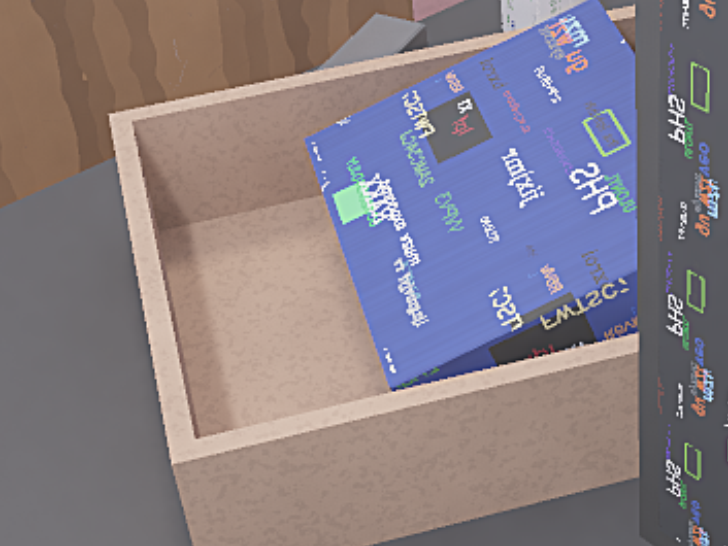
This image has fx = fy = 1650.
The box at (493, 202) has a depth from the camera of 75.3 cm.
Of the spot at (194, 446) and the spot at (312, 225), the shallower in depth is the spot at (194, 446).
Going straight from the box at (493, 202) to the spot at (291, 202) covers 17.7 cm.
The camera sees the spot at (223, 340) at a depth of 81.9 cm.
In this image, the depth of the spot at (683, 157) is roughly 43.4 cm.
